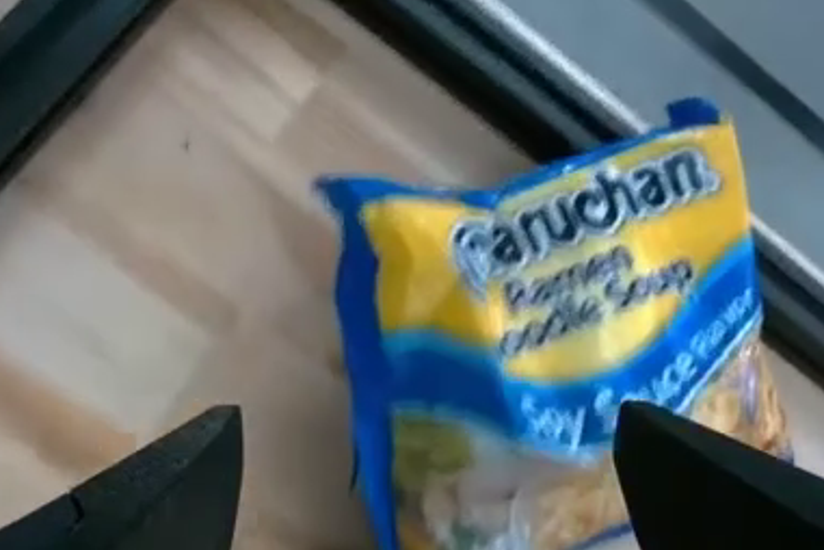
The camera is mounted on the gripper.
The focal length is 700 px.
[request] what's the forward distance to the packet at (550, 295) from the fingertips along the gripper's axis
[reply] Looks like 0.073 m.
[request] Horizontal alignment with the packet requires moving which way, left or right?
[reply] Confirmed: right.
